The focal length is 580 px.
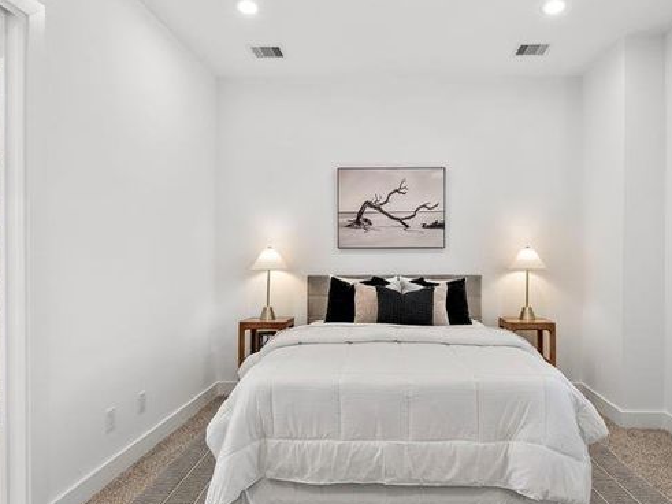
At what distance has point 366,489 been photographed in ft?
7.68

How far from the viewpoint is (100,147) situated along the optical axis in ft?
10.1

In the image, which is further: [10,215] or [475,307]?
[475,307]

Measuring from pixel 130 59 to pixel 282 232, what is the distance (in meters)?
1.89

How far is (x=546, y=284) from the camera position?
465 centimetres

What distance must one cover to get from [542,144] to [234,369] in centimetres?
317

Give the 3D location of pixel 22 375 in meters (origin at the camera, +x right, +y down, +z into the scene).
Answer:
(-1.27, 0.51, 2.50)

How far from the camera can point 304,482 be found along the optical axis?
2332mm

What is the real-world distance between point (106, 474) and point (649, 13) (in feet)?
13.4

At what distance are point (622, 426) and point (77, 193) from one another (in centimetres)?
360

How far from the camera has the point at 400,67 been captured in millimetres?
4541

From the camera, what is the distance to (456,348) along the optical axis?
10.2 ft

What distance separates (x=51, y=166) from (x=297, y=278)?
245cm

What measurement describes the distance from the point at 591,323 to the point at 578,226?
2.67 feet

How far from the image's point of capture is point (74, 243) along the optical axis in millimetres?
2835

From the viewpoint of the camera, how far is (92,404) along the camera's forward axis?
299cm

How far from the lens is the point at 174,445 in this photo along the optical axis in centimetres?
370

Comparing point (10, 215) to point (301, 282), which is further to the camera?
point (301, 282)

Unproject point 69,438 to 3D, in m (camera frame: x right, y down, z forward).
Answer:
(-1.21, 0.86, 2.78)

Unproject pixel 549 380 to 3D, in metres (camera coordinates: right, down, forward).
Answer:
(0.92, 0.55, 2.40)

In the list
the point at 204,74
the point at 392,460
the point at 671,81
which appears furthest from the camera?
the point at 204,74

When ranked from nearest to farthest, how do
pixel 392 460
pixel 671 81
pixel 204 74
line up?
pixel 392 460 → pixel 671 81 → pixel 204 74

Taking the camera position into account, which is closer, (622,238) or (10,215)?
(10,215)
